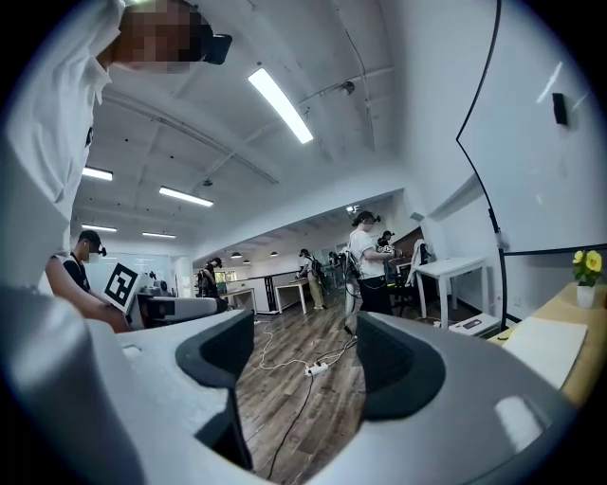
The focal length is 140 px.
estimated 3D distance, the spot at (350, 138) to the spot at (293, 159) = 4.5 ft
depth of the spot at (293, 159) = 10.4 ft
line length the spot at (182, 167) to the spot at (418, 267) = 16.6 ft
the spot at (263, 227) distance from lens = 12.4 ft
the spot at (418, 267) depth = 5.6 ft
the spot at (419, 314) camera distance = 5.4 ft
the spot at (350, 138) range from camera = 8.3 ft
